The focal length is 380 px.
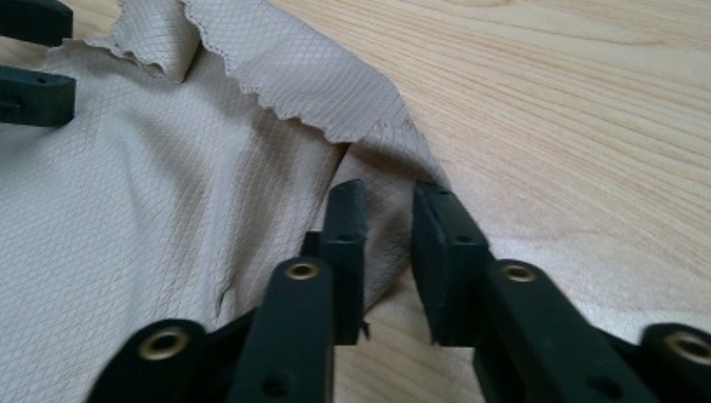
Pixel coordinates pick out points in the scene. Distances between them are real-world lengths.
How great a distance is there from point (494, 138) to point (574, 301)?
2.49 inches

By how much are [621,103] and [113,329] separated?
0.654ft

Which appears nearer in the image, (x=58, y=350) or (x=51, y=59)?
(x=58, y=350)

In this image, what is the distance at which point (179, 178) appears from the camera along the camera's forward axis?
0.467 feet

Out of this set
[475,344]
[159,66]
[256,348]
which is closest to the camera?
[256,348]

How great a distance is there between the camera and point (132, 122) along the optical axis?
0.546ft

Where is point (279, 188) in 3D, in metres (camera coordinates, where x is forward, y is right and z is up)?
(0.127, -0.026, 0.004)

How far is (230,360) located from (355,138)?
0.236 ft

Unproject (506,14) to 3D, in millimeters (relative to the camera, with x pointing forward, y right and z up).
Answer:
(173, 70, 87)

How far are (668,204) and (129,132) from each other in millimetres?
207

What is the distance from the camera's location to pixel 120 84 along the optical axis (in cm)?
18.0

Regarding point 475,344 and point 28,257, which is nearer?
point 475,344

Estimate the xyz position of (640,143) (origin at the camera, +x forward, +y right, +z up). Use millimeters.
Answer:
(134, 102, 21)

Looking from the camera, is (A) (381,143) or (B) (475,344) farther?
(A) (381,143)

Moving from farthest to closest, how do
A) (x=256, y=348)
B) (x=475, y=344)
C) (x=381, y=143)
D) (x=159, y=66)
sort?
(x=159, y=66) > (x=381, y=143) > (x=475, y=344) > (x=256, y=348)

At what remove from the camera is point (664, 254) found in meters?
0.12

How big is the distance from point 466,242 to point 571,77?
0.12 meters

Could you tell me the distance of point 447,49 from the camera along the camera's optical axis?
0.17 meters

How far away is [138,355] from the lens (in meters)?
0.06

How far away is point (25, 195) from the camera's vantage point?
0.516 ft

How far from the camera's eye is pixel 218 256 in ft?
0.36

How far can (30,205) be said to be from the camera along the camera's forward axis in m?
0.15

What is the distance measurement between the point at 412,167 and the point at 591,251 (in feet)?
0.21
